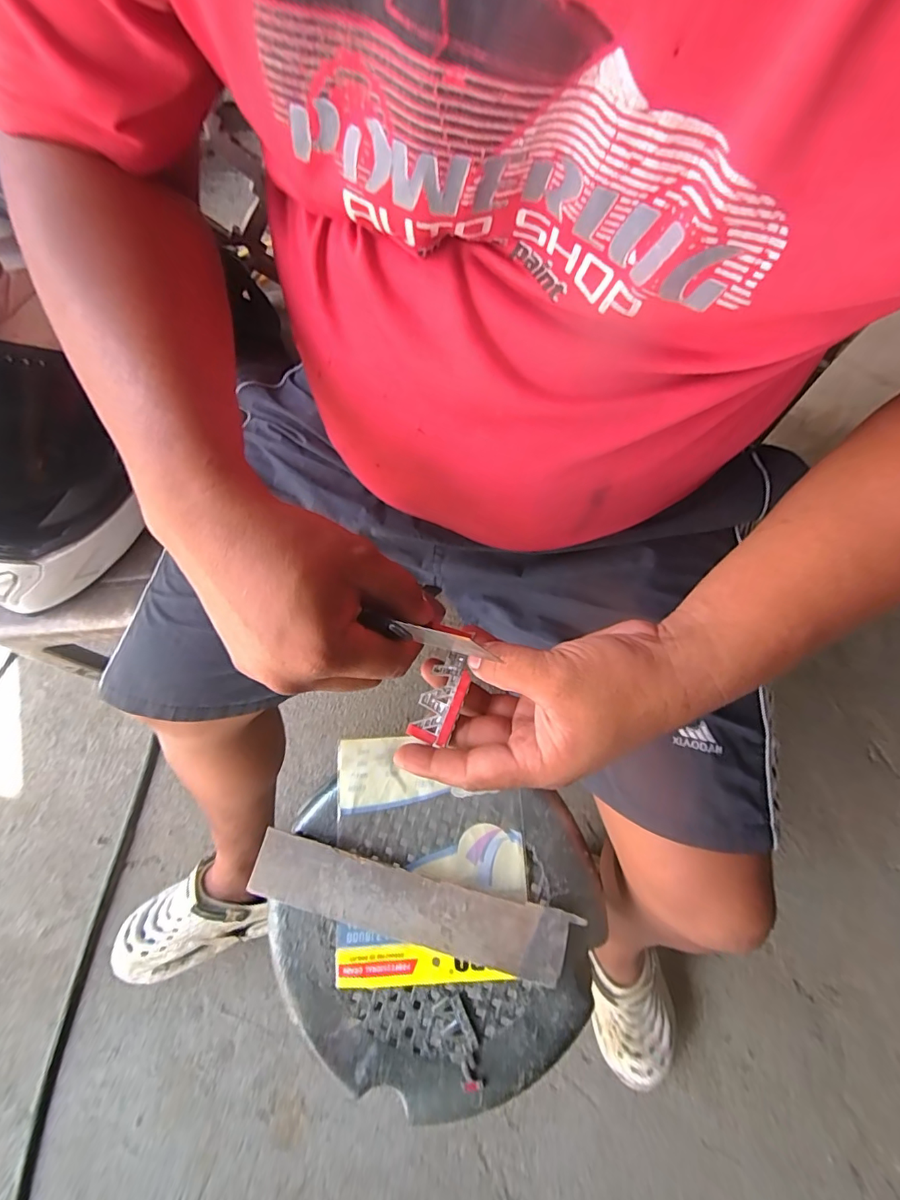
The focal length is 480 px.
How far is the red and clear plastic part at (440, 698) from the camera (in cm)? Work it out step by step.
Edge pixels: (461, 655), (424, 744)
True size ≈ 6.1 cm
Size in the image = √((461 - 424)² + (744 - 655)²) = 96 px
Depth = focal length · true size / size in the image = 480 · 6.1 / 96 = 30.5 cm
